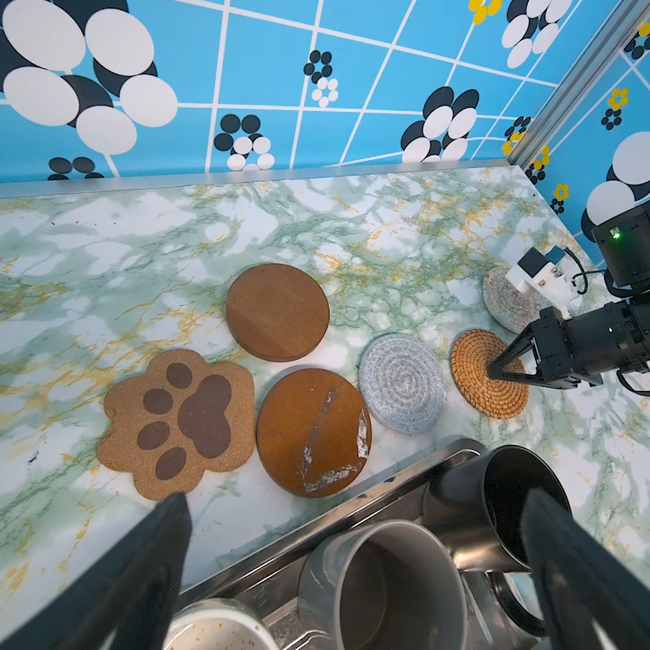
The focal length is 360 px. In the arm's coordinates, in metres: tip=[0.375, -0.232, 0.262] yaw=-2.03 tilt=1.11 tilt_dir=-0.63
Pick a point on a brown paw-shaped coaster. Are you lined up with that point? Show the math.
Brown paw-shaped coaster: pixel (182, 411)
Spot straight below the gripper: (254, 555)
Error right in the image ≈ -0.075 m
Error up in the image ≈ 0.098 m
Image right, in the arm's axes = (cos(yaw), sin(yaw)) = (cos(-2.03), sin(-2.03)) = (-0.443, -0.896)
Image up, in the arm's axes = (-sin(yaw), cos(yaw)) = (0.896, -0.443)
Move = error right × image right + error up × image up = -0.075 × (-0.443, -0.896) + 0.098 × (0.896, -0.443) = (0.121, 0.024) m
New position = tip + move = (0.375, -0.232) + (0.121, 0.024) = (0.496, -0.208) m
Distance to move = √(0.121² + 0.024²) = 0.123 m
Lined up (within 0.02 m)? 0.123 ≥ 0.02, so no
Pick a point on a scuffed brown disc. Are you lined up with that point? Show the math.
Scuffed brown disc: pixel (312, 423)
Spot straight below the gripper: (254, 555)
Error right in the image ≈ 0.039 m
Error up in the image ≈ 0.097 m
Image right, in the arm's axes = (cos(yaw), sin(yaw)) = (cos(-2.03), sin(-2.03)) = (-0.443, -0.896)
Image up, in the arm's axes = (-sin(yaw), cos(yaw)) = (0.896, -0.443)
Move = error right × image right + error up × image up = 0.039 × (-0.443, -0.896) + 0.097 × (0.896, -0.443) = (0.070, -0.078) m
New position = tip + move = (0.375, -0.232) + (0.070, -0.078) = (0.445, -0.310) m
Distance to move = √(0.070² + (-0.078)²) = 0.105 m
Lined up (within 0.02 m)? 0.105 ≥ 0.02, so no
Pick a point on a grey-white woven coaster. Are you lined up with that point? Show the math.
Grey-white woven coaster: pixel (398, 373)
Spot straight below the gripper: (254, 555)
Error right in the image ≈ 0.134 m
Error up in the image ≈ 0.159 m
Image right, in the arm's axes = (cos(yaw), sin(yaw)) = (cos(-2.03), sin(-2.03)) = (-0.443, -0.896)
Image up, in the arm's axes = (-sin(yaw), cos(yaw)) = (0.896, -0.443)
Move = error right × image right + error up × image up = 0.134 × (-0.443, -0.896) + 0.159 × (0.896, -0.443) = (0.083, -0.191) m
New position = tip + move = (0.375, -0.232) + (0.083, -0.191) = (0.458, -0.423) m
Distance to move = √(0.083² + (-0.191)²) = 0.208 m
Lined up (within 0.02 m)? 0.208 ≥ 0.02, so no
